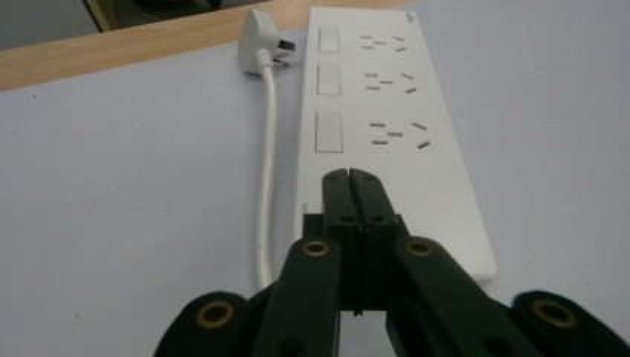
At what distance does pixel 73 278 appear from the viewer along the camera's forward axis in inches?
5.77

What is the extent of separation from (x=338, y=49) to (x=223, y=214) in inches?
5.22

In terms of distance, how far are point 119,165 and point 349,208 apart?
0.522 ft

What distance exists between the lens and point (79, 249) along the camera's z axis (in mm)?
155

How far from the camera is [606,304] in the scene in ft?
0.484

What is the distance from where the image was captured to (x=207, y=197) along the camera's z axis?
0.572ft

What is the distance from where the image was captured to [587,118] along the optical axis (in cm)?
22.3

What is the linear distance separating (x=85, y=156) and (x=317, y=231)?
17.2cm

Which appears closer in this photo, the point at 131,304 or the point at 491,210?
the point at 131,304

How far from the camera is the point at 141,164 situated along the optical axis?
186mm

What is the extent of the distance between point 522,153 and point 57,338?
26.0 cm

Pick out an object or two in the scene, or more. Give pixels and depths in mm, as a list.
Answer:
- white power strip (387, 112): 183 mm
- plug (260, 49): 217 mm

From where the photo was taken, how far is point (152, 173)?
0.183 metres

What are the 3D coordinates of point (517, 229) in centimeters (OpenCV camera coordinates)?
(10.7, 2.7, 16.9)

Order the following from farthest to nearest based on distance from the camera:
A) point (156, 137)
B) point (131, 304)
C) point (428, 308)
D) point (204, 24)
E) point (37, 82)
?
point (204, 24) > point (37, 82) > point (156, 137) > point (131, 304) > point (428, 308)

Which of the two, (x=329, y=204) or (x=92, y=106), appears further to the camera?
(x=92, y=106)

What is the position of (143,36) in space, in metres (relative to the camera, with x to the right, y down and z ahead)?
(-0.162, -0.134, 0.301)

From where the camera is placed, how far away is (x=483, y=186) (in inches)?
7.29
